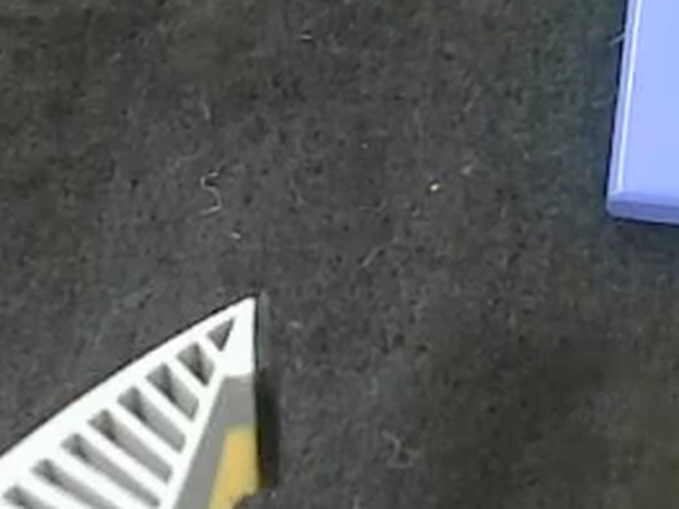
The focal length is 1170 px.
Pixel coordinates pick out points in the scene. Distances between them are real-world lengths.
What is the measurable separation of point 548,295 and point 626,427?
19 mm

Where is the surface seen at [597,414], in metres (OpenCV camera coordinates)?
(0.033, 0.020, 0.153)

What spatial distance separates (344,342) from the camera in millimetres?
162

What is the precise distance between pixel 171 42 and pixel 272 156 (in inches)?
1.02

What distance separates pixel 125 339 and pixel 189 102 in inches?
1.44

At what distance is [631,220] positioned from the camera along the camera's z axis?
0.518 feet

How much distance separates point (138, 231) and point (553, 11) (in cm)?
6.8

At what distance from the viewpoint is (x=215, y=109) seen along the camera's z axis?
0.573ft

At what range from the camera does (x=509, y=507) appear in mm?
152

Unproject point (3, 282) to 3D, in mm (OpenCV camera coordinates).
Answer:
(-50, 4, 174)

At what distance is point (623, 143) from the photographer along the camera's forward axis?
0.150 m

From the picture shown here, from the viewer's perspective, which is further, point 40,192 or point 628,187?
point 40,192

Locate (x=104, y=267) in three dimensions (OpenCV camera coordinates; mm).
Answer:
(-34, 2, 172)

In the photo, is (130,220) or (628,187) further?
(130,220)

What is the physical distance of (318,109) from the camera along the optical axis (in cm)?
17.1

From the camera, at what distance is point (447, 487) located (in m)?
0.154

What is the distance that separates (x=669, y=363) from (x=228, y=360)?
6.5 cm

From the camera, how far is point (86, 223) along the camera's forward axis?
0.174m

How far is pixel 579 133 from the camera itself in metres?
0.162
